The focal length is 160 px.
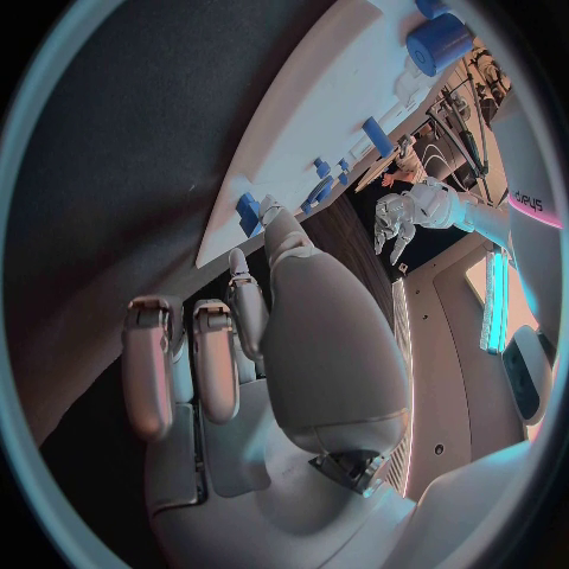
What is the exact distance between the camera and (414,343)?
58.83 inches

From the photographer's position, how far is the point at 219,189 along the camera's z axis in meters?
0.104

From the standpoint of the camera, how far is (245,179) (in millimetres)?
106

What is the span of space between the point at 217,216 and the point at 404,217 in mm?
423

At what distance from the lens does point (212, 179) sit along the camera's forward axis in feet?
0.298

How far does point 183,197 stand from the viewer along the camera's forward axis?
0.270 feet

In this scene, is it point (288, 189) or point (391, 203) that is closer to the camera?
point (288, 189)

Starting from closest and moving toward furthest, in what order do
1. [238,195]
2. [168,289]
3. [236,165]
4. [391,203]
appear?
[236,165] → [238,195] → [168,289] → [391,203]

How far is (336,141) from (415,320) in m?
2.425

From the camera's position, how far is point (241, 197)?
121 millimetres

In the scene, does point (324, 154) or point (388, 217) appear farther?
point (388, 217)

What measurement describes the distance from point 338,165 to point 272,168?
197 mm

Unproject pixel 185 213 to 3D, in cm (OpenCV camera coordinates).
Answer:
(-6.5, -3.9, 9.6)

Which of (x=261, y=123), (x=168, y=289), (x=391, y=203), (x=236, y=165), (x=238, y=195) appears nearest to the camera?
(x=261, y=123)

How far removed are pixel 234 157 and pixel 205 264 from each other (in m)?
0.139

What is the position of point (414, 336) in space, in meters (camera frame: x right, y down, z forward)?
(1.704, 0.523, 1.559)

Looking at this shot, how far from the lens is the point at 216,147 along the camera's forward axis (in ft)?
0.235

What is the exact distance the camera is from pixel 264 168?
9.1cm

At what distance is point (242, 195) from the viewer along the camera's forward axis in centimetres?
12.0

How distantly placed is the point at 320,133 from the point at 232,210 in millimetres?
88

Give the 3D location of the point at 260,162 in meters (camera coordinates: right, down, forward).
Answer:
(-0.012, -0.058, 0.084)

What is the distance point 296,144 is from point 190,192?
0.073 m

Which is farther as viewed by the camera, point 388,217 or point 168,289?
point 388,217
